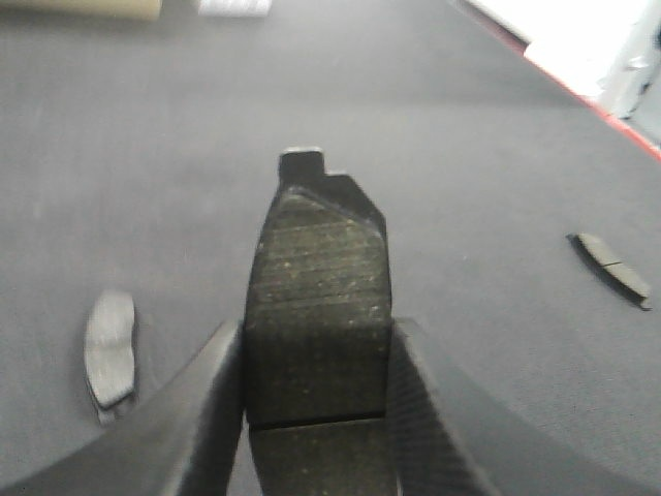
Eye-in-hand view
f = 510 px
* **camera range to the spot at (105, 417) (inches):** 13.8
* **the spot at (106, 183) depth from viewpoint (inches):** 21.2
* **the spot at (439, 470) depth value (inches):** 3.0
* **closer: the spot at (277, 479) or the spot at (229, 268):** spot at (277, 479)
* **the spot at (357, 228) z-depth (inches):** 4.8
* **estimated depth of the spot at (603, 334) (inches):** 19.9
